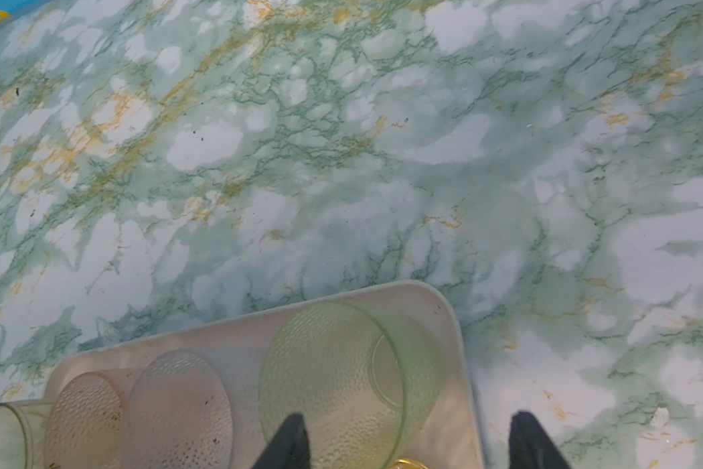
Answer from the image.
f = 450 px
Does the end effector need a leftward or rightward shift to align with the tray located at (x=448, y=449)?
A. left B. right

B

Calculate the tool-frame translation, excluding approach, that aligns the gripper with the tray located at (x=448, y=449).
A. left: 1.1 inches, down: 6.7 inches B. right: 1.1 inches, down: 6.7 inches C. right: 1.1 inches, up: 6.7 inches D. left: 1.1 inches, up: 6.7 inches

B

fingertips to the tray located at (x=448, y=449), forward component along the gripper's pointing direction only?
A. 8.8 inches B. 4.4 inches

B

